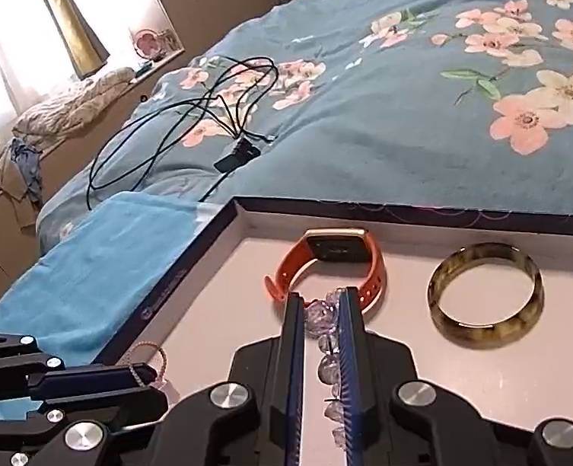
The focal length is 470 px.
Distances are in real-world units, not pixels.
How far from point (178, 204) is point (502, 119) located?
1.093 ft

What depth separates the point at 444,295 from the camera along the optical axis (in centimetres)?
24.4

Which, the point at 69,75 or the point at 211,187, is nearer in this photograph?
the point at 211,187

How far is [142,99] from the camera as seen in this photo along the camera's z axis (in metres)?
2.269

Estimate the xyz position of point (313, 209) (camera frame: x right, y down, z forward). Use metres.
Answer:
(0.018, -0.016, 0.314)

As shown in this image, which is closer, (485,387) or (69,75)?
(485,387)

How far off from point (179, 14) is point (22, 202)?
1.288 metres

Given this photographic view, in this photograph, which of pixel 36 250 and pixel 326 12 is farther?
pixel 36 250

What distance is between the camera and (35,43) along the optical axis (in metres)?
2.127

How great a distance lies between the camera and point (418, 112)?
481 millimetres

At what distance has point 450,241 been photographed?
0.259m

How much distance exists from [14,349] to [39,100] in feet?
8.149

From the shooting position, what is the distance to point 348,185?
19.12 inches

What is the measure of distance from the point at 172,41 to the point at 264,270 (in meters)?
2.403

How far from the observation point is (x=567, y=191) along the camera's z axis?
1.148ft

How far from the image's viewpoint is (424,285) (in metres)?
0.256

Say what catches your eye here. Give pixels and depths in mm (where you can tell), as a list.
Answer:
- black cable [192,121]
- orange watch [339,265]: 296 mm
- mottled brown bangle [487,300]
- pale stone pendant [151,361]

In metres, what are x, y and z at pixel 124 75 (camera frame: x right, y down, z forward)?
(-0.845, -0.793, 2.206)
